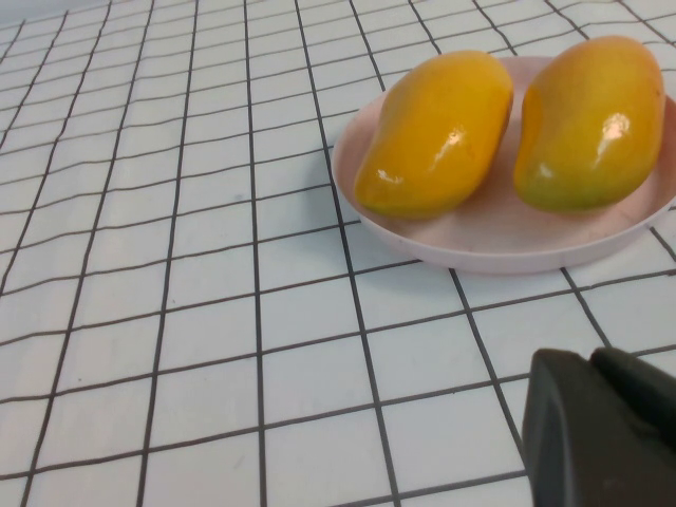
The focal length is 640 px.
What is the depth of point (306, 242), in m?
0.34
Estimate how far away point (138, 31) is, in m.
0.59
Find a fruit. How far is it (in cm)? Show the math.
Position in the image: (593, 113)
Opposite edges: (522, 115), (661, 133)
Span in the image = √((661 - 522)² + (133 - 115)²) = 140 px
Physical span ≈ 6.2 cm
Distance from the camera = focal length · physical span / span in the image = 640 · 6.2 / 140 = 28.3 cm
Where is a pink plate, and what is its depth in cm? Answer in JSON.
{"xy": [496, 235], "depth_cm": 31.5}
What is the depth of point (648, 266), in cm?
28.5
